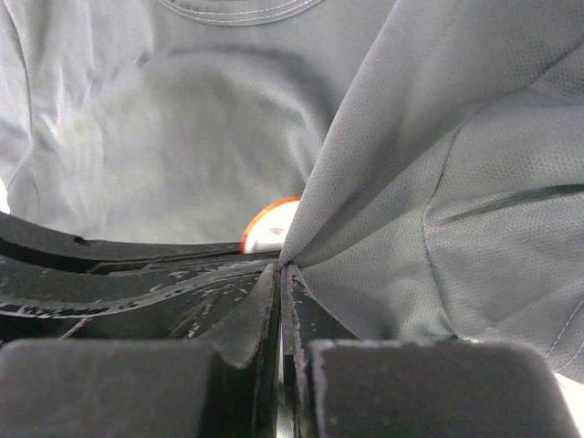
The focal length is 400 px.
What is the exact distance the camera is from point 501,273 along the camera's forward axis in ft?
0.53

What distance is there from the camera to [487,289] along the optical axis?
164 millimetres

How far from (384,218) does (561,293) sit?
0.07 metres

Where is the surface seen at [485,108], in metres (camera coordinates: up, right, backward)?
(0.043, 0.075, -0.154)

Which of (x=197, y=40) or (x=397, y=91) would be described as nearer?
(x=397, y=91)

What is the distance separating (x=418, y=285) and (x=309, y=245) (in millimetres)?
58

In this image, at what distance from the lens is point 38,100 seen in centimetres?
30.3

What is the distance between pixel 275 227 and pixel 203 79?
109mm

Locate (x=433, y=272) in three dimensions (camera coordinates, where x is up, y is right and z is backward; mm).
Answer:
(-23, 62, -173)

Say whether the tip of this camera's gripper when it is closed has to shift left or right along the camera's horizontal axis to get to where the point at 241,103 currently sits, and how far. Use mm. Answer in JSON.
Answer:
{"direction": "left", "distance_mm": 23}

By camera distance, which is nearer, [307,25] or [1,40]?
[307,25]

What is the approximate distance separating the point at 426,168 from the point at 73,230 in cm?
28.1

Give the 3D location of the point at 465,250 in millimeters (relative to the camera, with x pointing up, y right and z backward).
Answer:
(-13, 72, -164)

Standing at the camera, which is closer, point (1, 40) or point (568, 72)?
point (568, 72)

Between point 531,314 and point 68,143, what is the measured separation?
1.029ft

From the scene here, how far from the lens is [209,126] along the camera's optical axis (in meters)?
0.23

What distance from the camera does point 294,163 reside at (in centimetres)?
20.4

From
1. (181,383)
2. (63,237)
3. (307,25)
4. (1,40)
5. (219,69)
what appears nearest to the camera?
(181,383)

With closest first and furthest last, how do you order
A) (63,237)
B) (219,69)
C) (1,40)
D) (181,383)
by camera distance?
(181,383) → (63,237) → (219,69) → (1,40)

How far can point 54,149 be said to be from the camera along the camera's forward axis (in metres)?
0.31

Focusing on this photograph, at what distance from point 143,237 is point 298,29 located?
0.566 ft

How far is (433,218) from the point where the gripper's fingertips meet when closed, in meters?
0.07

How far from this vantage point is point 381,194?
0.537 feet

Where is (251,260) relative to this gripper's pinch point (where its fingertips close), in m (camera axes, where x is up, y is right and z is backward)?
(0.003, -0.013, -0.014)

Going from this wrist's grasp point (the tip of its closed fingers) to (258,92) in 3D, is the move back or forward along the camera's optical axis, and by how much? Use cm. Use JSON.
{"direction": "forward", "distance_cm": 5.6}

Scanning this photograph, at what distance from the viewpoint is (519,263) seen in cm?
15.7

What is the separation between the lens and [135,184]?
0.27 m
